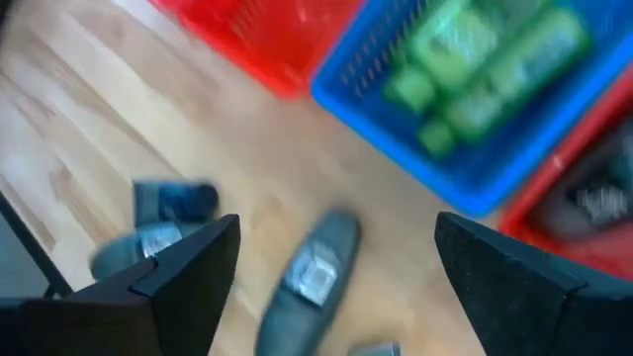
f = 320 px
Before grasping the blue basket at x=521, y=148, what lateral and vertical alignment move is needed?
The offset is 3.6 inches to the right and 0.5 inches up.
From the tips of the fingers, how far is it to the end red basket at x=603, y=252?
The fingertips are 6.5 inches from the end red basket at x=603, y=252.
I'd like the distance from the camera to the blue basket at x=521, y=148.
6.2 inches.
